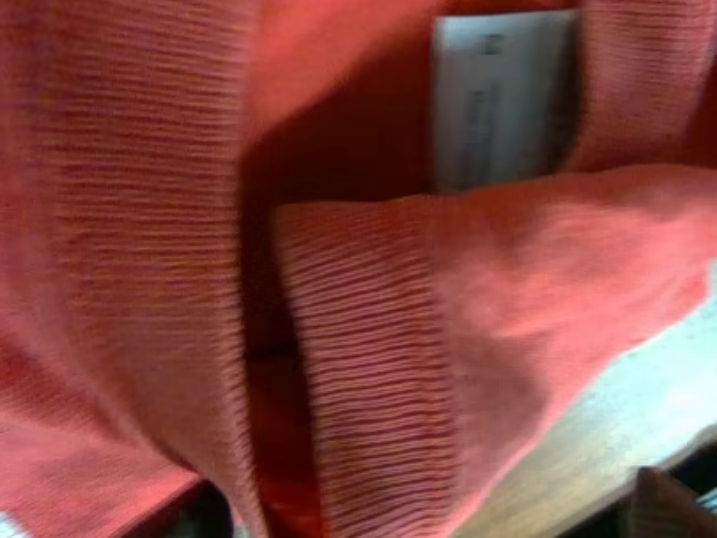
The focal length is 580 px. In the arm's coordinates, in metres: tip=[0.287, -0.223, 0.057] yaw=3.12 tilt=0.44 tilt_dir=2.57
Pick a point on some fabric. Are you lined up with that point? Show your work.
Fabric: pixel (282, 115)
Going straight down, the gripper lands at: (399, 429)
Error right in the image ≈ -0.006 m
Error up in the image ≈ 0.043 m
Image right, in the arm's axes = (cos(yaw), sin(yaw)) = (cos(3.12), sin(3.12)) = (-1.000, 0.022)
Image up, in the arm's axes = (-sin(yaw), cos(yaw)) = (-0.022, -1.000)
Move = error right × image right + error up × image up = -0.006 × (-1.000, 0.022) + 0.043 × (-0.022, -1.000) = (0.005, -0.043) m
Target = tip + move = (0.287, -0.223) + (0.005, -0.043) = (0.292, -0.266) m
Length of the move = √(0.005² + (-0.043)²) = 0.043 m
Lined up (within 0.02 m)? 0.043 ≥ 0.02, so no
